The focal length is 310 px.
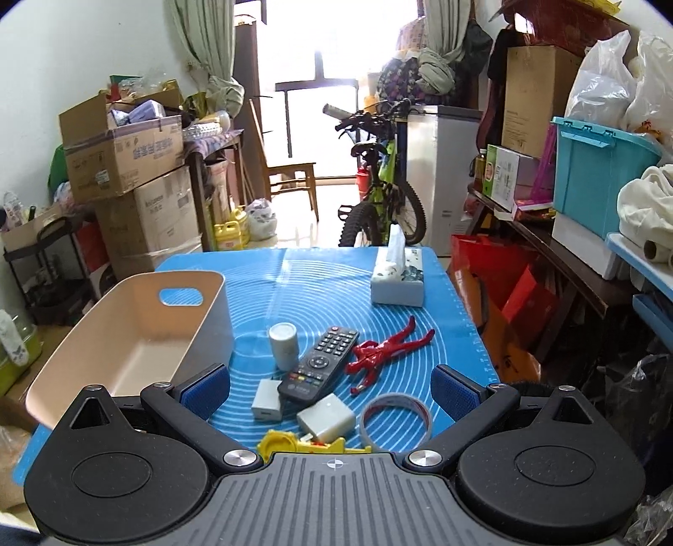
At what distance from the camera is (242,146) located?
1910 mm

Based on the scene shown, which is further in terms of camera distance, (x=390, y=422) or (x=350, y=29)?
(x=350, y=29)

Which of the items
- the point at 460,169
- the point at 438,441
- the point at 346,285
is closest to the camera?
the point at 438,441

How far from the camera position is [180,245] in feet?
4.026

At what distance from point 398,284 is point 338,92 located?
3.033m

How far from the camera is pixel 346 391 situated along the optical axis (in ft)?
1.285

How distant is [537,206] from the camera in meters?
0.834

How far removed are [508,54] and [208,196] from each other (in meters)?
1.589

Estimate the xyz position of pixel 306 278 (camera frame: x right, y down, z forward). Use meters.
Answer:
(-0.059, -0.036, 0.641)

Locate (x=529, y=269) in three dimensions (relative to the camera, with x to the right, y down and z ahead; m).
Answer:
(0.614, -0.085, 0.858)

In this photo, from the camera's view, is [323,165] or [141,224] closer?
[141,224]

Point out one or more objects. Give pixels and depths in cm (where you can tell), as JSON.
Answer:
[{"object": "blue mat", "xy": [336, 276], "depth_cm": 64.2}, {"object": "grey tape ring", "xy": [396, 422]}, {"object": "white cylinder", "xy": [284, 345], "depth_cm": 39.6}, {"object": "teal crate", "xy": [601, 167]}, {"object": "yellow toy", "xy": [290, 445]}, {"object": "beige bin", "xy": [125, 336], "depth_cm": 42.8}]

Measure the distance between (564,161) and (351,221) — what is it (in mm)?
642

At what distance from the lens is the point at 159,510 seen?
0.125ft

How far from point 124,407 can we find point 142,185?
44.95 inches

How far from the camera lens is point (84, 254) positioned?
951 millimetres

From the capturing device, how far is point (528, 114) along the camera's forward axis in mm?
802

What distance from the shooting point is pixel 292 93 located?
8.911 ft
